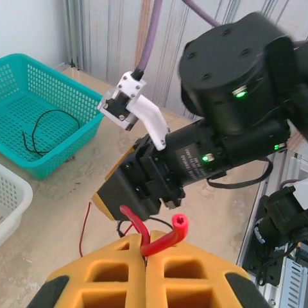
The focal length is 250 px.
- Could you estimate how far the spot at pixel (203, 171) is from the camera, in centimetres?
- 23.6 cm.
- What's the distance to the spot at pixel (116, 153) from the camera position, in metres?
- 0.638 m.
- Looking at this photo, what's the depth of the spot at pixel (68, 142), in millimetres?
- 501 mm.
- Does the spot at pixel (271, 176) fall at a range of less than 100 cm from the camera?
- Yep.
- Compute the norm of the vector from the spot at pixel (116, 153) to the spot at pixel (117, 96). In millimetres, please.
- 417 mm.
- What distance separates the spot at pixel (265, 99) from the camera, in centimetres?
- 17.7 cm.
